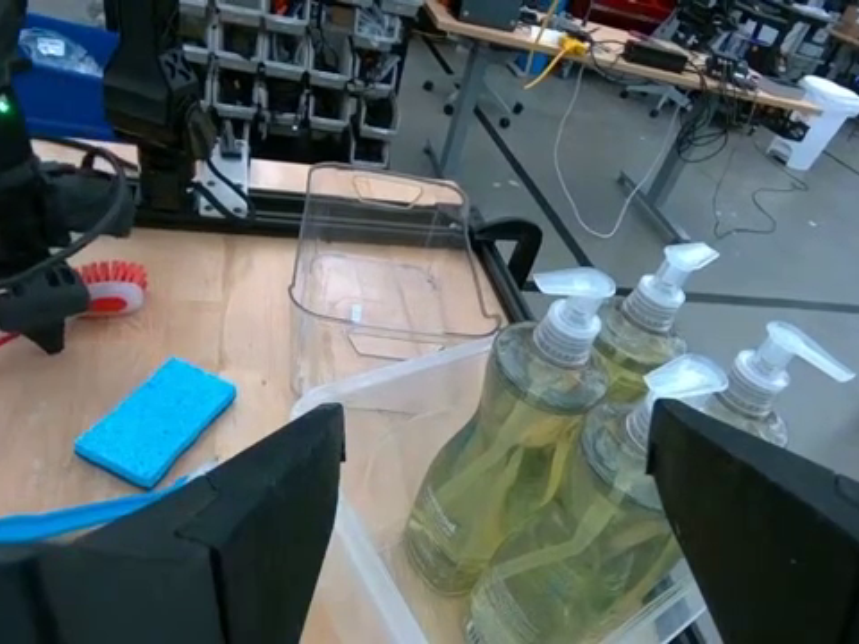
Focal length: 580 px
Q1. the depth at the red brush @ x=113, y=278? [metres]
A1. Depth: 0.505 metres.

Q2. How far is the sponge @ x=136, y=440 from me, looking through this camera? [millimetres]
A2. Depth: 406 millimetres.

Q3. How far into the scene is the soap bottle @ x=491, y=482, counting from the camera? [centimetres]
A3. 31.0 centimetres from the camera.

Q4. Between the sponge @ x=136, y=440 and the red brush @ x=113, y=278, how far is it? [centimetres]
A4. 17.4 centimetres or so.

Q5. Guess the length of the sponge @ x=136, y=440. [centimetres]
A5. About 10.1 centimetres, I think.

